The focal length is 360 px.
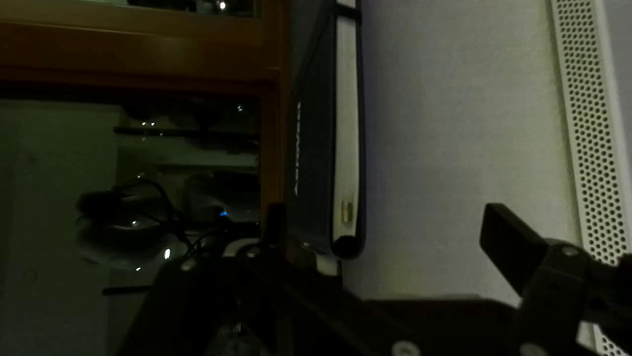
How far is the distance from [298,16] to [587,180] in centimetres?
28.3

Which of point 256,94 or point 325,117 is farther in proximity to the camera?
point 256,94

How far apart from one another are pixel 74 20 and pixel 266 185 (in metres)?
0.243

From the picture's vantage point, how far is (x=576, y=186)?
0.278m

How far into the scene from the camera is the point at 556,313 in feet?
0.268

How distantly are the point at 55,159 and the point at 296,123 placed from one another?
4119mm

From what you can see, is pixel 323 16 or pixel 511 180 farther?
pixel 511 180

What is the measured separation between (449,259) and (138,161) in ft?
13.607

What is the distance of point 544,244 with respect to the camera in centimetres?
12.6

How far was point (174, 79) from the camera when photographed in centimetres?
42.9

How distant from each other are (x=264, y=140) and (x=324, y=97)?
0.261 meters

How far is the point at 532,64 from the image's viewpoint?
300 mm

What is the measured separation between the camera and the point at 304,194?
243mm

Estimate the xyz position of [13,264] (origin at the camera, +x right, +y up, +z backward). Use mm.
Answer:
(-2770, -777, -3292)

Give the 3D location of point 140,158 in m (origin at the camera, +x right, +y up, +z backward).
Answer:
(-1.909, 0.217, -3.900)

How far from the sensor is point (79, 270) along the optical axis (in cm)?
346.4

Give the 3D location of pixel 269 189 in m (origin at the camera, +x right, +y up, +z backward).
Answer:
(-0.058, -0.012, -0.435)

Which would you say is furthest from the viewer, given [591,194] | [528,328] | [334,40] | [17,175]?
[17,175]

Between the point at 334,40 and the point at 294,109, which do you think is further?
the point at 294,109

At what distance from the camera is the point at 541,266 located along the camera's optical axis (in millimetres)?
103

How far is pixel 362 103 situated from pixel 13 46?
37.5 cm

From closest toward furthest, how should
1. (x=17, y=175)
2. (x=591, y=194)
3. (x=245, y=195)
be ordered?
(x=591, y=194) → (x=245, y=195) → (x=17, y=175)

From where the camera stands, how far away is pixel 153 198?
4.665 ft
